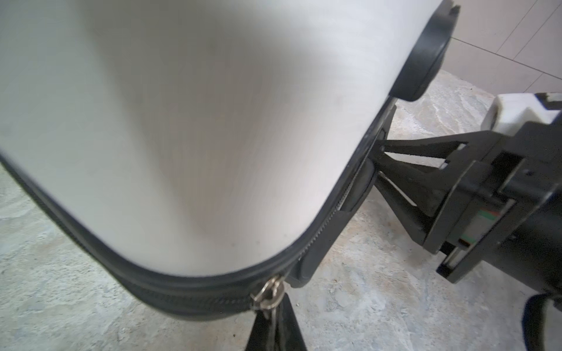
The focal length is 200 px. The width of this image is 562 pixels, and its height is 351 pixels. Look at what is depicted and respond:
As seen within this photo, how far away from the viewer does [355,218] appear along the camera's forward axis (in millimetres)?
213

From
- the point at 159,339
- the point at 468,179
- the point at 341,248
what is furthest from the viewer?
the point at 341,248

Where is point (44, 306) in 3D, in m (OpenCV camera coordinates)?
(-0.175, 0.087, 0.150)

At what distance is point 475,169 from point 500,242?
4.5 centimetres

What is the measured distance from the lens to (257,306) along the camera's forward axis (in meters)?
0.074

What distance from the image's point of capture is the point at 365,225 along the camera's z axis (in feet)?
0.683

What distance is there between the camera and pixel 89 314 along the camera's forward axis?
148 millimetres

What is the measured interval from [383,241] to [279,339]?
0.570 feet

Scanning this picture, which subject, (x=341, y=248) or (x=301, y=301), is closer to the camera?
(x=301, y=301)

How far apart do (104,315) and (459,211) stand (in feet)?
0.852

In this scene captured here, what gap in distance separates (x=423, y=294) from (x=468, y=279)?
51 millimetres

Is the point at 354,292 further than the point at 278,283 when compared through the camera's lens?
Yes

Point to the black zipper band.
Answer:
(188,299)

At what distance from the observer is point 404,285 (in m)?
0.175

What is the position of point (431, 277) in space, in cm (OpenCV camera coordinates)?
(14.6, 7.9, 18.0)

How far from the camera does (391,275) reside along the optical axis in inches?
7.03

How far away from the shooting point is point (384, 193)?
0.178m

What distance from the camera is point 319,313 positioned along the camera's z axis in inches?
6.17
